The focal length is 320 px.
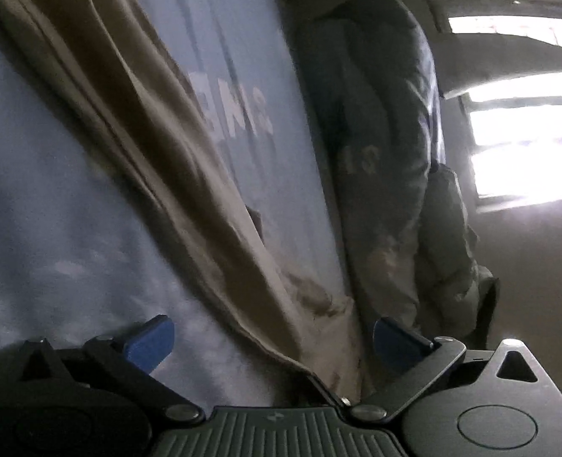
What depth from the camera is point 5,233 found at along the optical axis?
0.062 meters

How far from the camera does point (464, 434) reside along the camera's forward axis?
4.6cm

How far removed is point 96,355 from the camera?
0.245 feet

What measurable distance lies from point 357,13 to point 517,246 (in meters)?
1.163

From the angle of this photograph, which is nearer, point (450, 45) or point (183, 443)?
point (183, 443)

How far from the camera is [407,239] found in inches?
24.08

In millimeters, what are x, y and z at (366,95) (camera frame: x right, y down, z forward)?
(166, -258, 562)

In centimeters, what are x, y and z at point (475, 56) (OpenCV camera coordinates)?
(70.2, -62.8, 85.9)

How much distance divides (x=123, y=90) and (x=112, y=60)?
1.4cm

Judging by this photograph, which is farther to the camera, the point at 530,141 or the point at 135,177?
the point at 530,141

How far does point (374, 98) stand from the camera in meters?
0.563

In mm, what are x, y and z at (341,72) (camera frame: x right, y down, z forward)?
(118, -305, 559)

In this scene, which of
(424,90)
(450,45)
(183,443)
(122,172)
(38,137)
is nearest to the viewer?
(183,443)

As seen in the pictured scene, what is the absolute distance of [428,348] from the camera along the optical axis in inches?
3.60

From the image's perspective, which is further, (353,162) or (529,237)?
(529,237)

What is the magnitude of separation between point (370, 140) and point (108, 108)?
0.539 meters

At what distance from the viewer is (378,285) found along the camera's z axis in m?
0.625

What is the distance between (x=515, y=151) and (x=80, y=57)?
150.6cm

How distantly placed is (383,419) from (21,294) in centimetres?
9.9

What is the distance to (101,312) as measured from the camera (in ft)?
0.311

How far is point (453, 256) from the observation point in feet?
2.303

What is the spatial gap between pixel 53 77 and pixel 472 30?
4.273 feet

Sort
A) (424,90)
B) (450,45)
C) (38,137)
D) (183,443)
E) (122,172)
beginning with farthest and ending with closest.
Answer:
(450,45) > (424,90) > (122,172) > (38,137) > (183,443)
